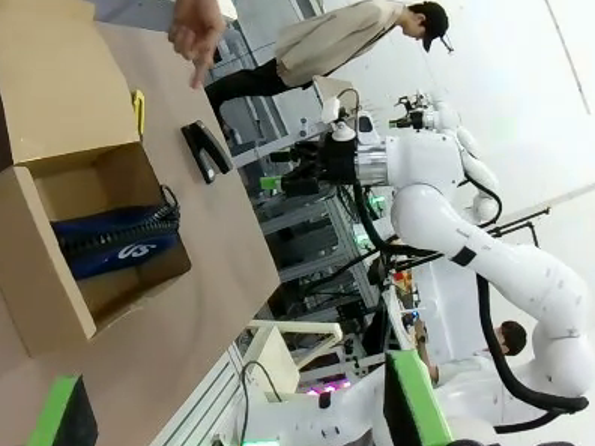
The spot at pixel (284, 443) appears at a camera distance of 103.8 cm.
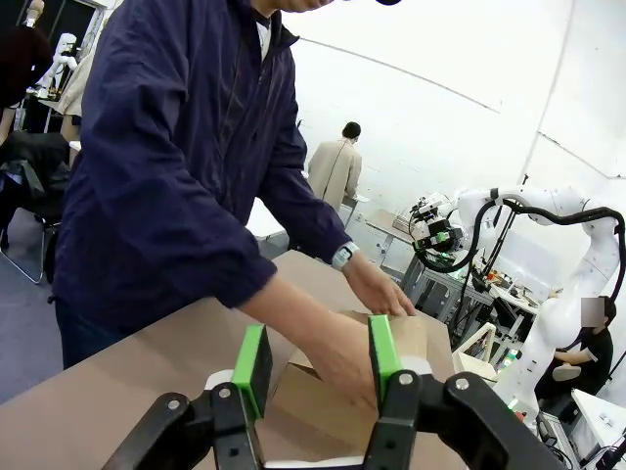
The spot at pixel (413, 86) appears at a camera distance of 391.3 cm.
